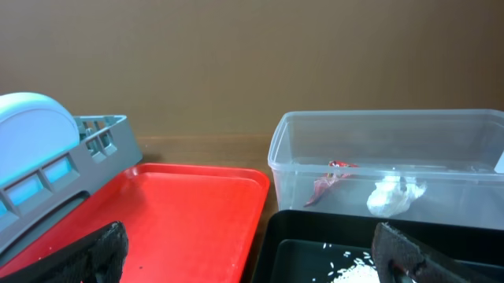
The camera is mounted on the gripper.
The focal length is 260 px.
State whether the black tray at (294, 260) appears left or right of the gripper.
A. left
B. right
B.
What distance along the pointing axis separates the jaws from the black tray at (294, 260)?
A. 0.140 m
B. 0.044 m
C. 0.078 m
A.
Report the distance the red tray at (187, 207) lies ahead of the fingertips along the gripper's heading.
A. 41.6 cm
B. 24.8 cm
B.
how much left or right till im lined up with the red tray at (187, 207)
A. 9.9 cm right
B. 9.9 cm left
B.
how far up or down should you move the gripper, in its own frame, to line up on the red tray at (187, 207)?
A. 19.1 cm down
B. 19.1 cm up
A.
